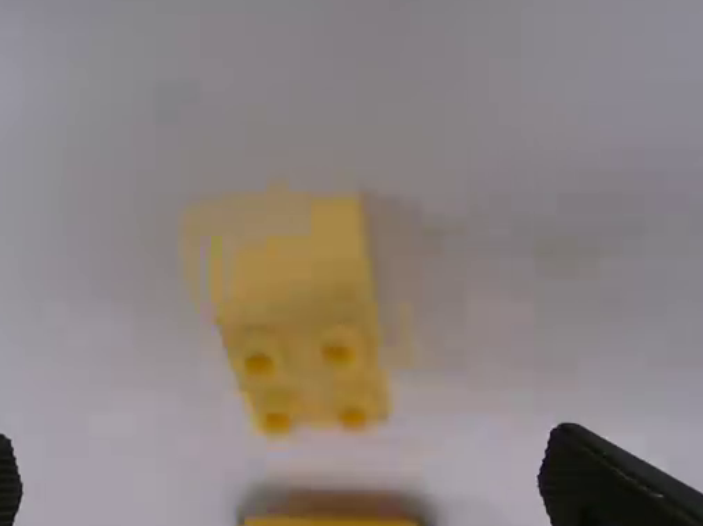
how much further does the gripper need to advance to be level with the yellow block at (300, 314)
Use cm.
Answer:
2.1 cm
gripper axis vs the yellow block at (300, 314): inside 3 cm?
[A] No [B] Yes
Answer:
B
